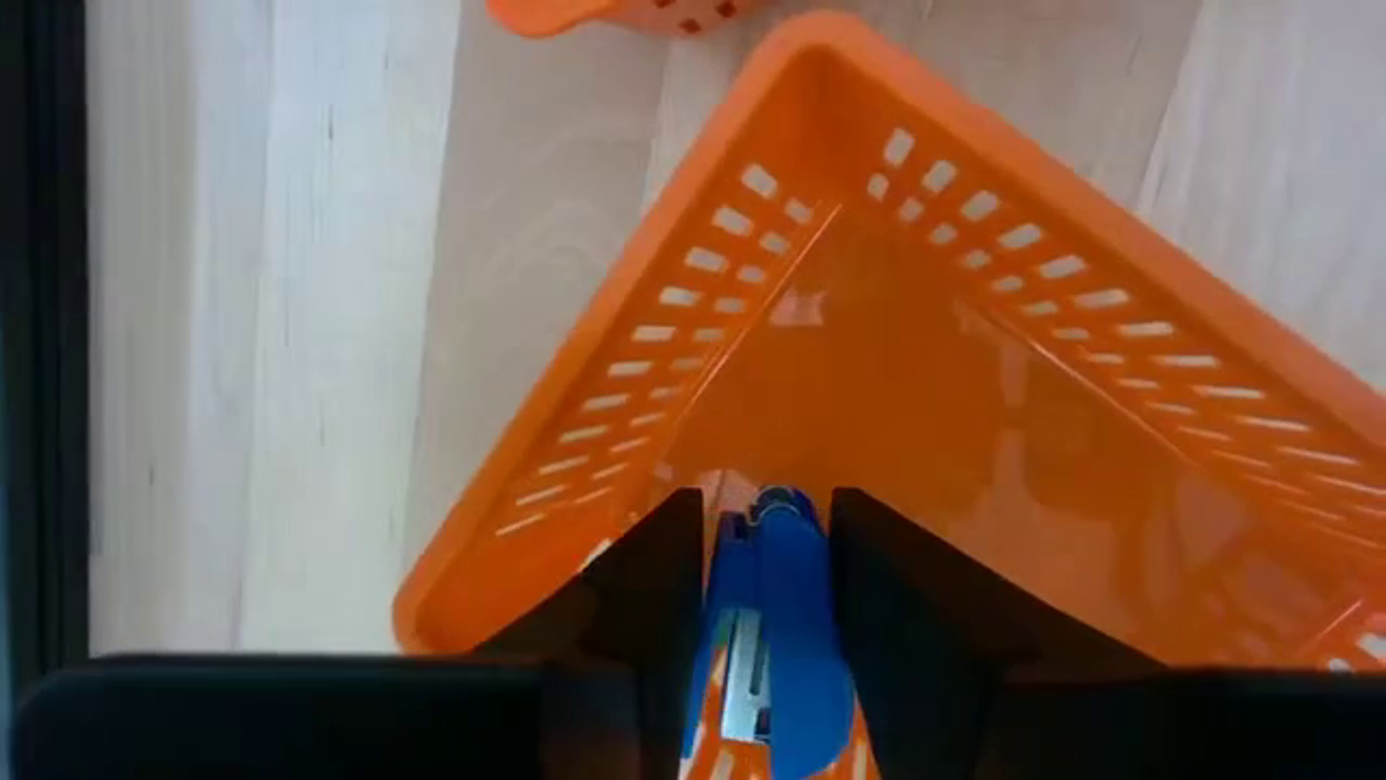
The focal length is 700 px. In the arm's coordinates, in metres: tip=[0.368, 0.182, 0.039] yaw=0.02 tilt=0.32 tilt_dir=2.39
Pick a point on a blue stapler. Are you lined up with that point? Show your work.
Blue stapler: pixel (769, 629)
Spot straight below the gripper: (764, 519)
Error right in the picture ≈ 0.004 m
Error up in the picture ≈ -0.010 m
Picture right, in the arm's axes = (cos(yaw), sin(yaw)) = (cos(0.02), sin(0.02)) = (1.000, 0.020)
Picture up, in the arm's axes = (-sin(yaw), cos(yaw)) = (-0.020, 1.000)
Move = error right * picture right + error up * picture up = 0.004 * (1.000, 0.020) + (-0.010) * (-0.020, 1.000) = (0.004, -0.010) m
Goal = tip + move = (0.368, 0.182) + (0.004, -0.010) = (0.372, 0.172) m
Length of the move = sqrt(0.004^2 + (-0.010)^2) = 0.011 m
Lined up (within 0.02 m)? 0.011 < 0.02, so yes
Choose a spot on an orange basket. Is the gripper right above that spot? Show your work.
Orange basket: pixel (975, 391)
Spot straight below the gripper: (764, 519)
Error right in the picture ≈ 0.037 m
Error up in the picture ≈ 0.015 m
Picture right, in the arm's axes = (cos(yaw), sin(yaw)) = (cos(0.02), sin(0.02)) = (1.000, 0.020)
Picture up, in the arm's axes = (-sin(yaw), cos(yaw)) = (-0.020, 1.000)
Move = error right * picture right + error up * picture up = 0.037 * (1.000, 0.020) + 0.015 * (-0.020, 1.000) = (0.037, 0.016) m
Goal = tip + move = (0.368, 0.182) + (0.037, 0.016) = (0.405, 0.198) m
Length of the move = sqrt(0.037^2 + 0.016^2) = 0.040 m
Lined up (within 0.02 m)? 0.040 >= 0.02, so no
